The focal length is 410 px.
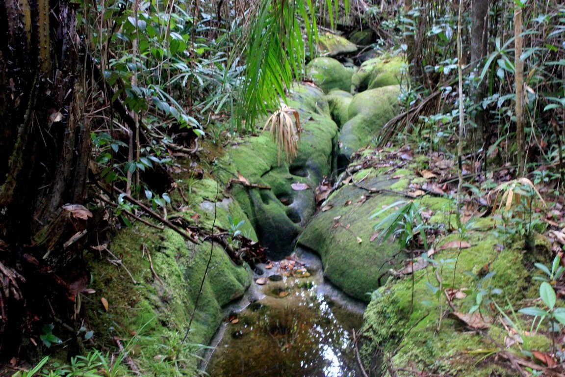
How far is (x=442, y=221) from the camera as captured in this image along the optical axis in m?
2.93

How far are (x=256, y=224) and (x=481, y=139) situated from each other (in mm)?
2254

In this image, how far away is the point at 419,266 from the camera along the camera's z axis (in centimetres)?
269

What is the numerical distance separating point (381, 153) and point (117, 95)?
316 centimetres

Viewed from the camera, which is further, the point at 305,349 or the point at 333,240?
the point at 333,240

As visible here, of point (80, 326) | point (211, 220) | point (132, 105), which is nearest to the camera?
point (80, 326)

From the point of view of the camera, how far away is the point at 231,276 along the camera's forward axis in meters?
3.27

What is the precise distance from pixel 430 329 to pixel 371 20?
7.00 metres

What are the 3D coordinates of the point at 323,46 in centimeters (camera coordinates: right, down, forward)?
(87, -299, 858)

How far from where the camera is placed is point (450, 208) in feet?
9.70

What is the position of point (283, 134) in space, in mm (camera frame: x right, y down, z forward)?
(8, -597, 4531)

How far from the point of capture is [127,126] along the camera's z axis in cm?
306

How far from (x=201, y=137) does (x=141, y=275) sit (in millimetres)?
2044

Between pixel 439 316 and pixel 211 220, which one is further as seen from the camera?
pixel 211 220

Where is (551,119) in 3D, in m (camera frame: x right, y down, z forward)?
(1.94, -0.50, 2.94)

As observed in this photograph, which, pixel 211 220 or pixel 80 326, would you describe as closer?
pixel 80 326

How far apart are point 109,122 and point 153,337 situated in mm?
1562

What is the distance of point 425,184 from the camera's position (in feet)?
11.7

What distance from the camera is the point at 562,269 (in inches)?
74.2

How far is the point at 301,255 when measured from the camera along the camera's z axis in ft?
13.5

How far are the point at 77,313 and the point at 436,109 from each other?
12.3 feet

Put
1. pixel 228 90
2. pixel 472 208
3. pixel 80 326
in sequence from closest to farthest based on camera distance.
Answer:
1. pixel 80 326
2. pixel 472 208
3. pixel 228 90

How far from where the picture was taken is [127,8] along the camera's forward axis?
2400 mm
